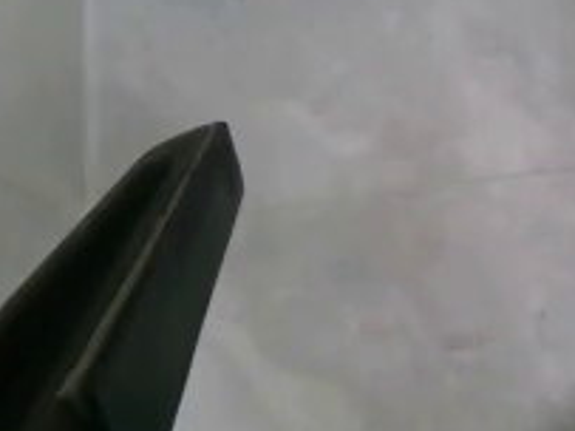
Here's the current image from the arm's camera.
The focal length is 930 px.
The actual distance between the spot at <434, 29> and the spot at <533, 199> is close to 16.9 cm.
The actual distance between the spot at <528, 38> and the spot at <24, 69> is close to 38.7 cm.
The actual distance between the spot at <386, 395> and the spot at <454, 330> is close to 7.2 cm.
The spot at <434, 29> has a depth from the camera of 77.6 cm.
The spot at <386, 395> is at a depth of 72.4 cm.
From where the picture was taken, the spot at <24, 69> is about 73.6 cm away.
By my estimate, the spot at <454, 330> is 72.0 cm from the camera.
By my estimate, the spot at <528, 38> is 75.6 cm from the camera.
